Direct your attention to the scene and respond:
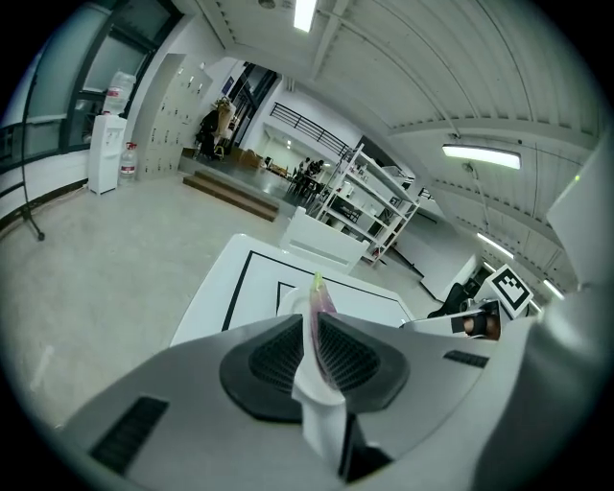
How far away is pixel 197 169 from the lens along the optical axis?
2.174 m

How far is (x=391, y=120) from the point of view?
6.683ft

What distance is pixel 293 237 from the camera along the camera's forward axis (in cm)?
56.7

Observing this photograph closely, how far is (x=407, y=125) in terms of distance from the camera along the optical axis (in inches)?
75.74

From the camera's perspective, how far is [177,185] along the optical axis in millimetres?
1748

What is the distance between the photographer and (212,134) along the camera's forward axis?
2315mm

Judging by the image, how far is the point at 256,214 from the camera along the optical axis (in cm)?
233.5

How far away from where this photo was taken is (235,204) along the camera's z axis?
220.2 cm

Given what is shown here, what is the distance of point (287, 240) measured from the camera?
0.565 m
